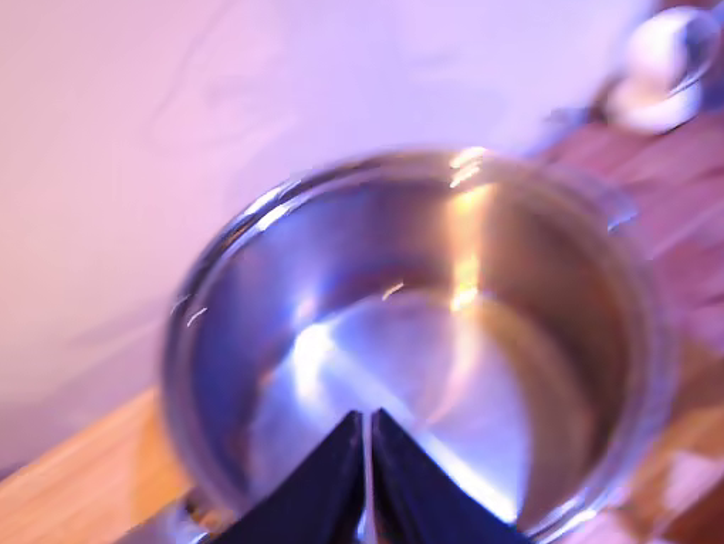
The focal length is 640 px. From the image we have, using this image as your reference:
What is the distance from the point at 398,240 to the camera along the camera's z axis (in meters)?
0.394

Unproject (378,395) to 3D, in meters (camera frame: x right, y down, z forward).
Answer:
(0.011, 0.081, 0.419)

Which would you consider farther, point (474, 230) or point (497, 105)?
point (497, 105)

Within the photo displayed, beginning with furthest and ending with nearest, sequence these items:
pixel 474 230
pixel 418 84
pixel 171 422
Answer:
pixel 418 84 > pixel 474 230 > pixel 171 422

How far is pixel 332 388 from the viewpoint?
424 mm

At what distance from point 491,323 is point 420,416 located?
0.079 m

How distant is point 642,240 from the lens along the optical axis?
631mm

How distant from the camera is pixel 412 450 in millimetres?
109

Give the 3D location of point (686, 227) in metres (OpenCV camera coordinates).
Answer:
(0.314, -0.042, 0.634)

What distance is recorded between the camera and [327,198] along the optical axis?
0.364m

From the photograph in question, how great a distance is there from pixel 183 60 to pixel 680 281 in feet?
1.529

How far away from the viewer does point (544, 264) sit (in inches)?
14.55

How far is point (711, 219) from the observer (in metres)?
0.636

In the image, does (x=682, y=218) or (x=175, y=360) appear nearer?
(x=175, y=360)

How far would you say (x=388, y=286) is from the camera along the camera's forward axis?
42.8 cm

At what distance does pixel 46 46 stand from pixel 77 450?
248mm

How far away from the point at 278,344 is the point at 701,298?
0.398 m

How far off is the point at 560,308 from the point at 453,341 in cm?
8.2

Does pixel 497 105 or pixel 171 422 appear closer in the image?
pixel 171 422

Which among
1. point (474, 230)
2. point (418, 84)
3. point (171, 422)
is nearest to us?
point (171, 422)

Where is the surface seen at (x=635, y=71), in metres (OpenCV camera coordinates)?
(0.310, -0.228, 0.749)

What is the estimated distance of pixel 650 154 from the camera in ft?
2.308
